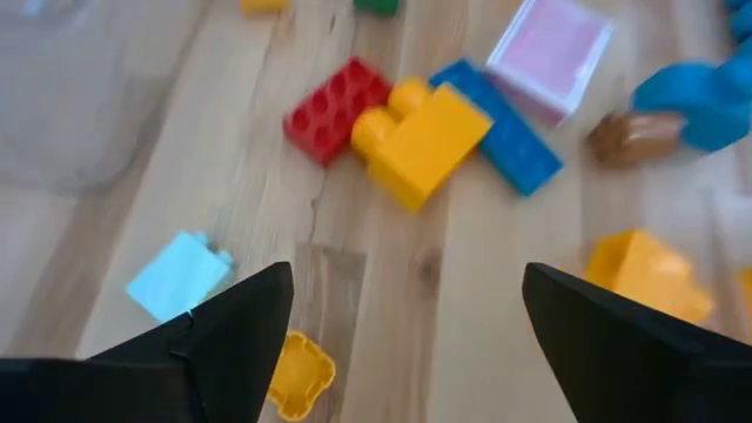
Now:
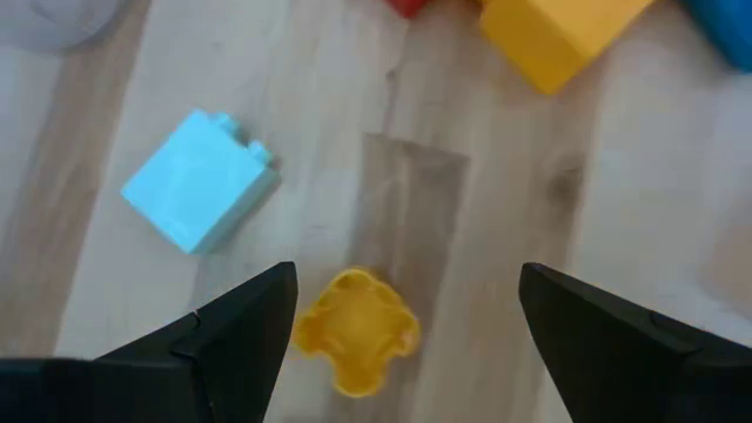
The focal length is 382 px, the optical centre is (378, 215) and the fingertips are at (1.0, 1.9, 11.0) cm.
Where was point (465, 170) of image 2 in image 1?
[364, 264]
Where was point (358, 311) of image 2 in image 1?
[295, 362]
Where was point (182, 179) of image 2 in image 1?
[172, 278]
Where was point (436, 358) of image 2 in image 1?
[352, 398]
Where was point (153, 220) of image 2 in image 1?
[148, 308]
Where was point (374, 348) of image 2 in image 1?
[306, 389]
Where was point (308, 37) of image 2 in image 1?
[258, 180]
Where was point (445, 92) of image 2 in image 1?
[349, 213]
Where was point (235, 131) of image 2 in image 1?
[208, 244]
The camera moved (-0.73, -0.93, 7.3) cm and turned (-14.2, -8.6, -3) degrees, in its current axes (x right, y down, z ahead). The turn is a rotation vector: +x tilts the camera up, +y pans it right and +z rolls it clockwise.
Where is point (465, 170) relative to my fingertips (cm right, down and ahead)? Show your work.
In image 1: (364, 264)
Lens distortion: small
Corrected for the turn = (364, 264) rotated by (14.2, 8.6, 3) degrees = (422, 169)
Shift in x = 422 - 465 = -43 px
Pixels from centre = 422 - 378 = 44 px
Depth = (focal length × move right - pixels from centre × move ahead) / shift = (382 × (-0.73) - 44 × 7.3) / (-43) = (-278.86 - 321.2) / (-43) = -600.06 / (-43) = 14.0 cm
Right of the camera = (x - centre x) × depth / focal length = (465 - 378) × 14.0 / 382 = 3.2 cm
Down from the camera = (y - centre y) × depth / focal length = (170 - 215) × 14.0 / 382 = -1.6 cm
Offset = (right, down, depth) - fingertips = (3.2, -1.6, 14.0) - (1.0, 1.9, 11.0) = (2.2, -3.5, 3.0) cm
Is that point where the fingertips would close? no
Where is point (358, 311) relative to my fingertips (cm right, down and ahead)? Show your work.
In image 1: (295, 362)
Lens distortion: small
Corrected for the turn = (295, 362) rotated by (14.2, 8.6, 3) degrees = (352, 256)
Shift in y = 256 - 311 = -55 px
Pixels from centre = 256 - 215 = 41 px
Depth = (focal length × move down - pixels from centre × move ahead) / shift = (382 × (-0.93) - 41 × 7.3) / (-55) = (-355.26 - 299.3) / (-55) = -654.56 / (-55) = 11.9 cm
Right of the camera = (x - centre x) × depth / focal length = (358 - 378) × 11.9 / 382 = -0.6 cm
Down from the camera = (y - centre y) × depth / focal length = (311 - 215) × 11.9 / 382 = 3.0 cm
Offset = (right, down, depth) - fingertips = (-0.6, 3.0, 11.9) - (1.0, 1.9, 11.0) = (-1.6, 1.1, 0.9) cm
Is that point where the fingertips would close? maybe
